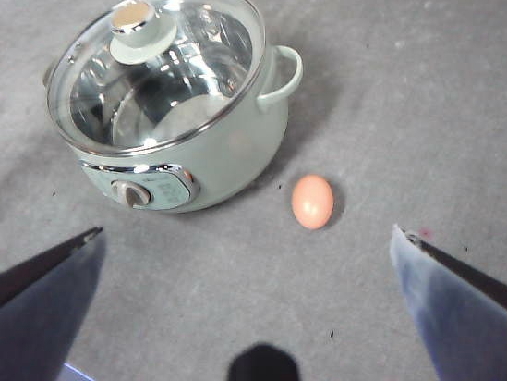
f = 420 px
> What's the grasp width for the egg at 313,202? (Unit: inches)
1.7in.
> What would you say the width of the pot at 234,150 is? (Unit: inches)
9.2in.
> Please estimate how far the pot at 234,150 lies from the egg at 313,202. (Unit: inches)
3.7in.
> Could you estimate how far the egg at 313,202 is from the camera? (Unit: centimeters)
41.4cm.
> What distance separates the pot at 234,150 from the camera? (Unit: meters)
0.407m.
